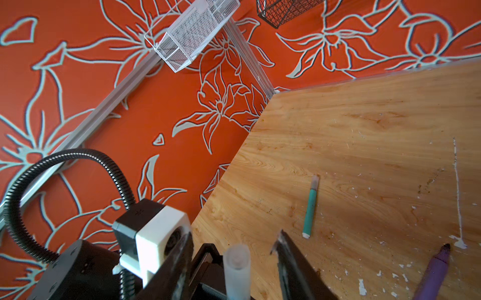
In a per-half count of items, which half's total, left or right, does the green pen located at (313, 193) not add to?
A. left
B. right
A.
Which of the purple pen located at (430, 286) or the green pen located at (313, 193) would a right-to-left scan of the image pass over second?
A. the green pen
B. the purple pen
A.
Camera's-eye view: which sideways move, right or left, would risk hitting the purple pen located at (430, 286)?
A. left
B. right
B.
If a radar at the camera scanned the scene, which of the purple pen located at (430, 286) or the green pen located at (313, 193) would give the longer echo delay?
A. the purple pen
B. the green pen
B.
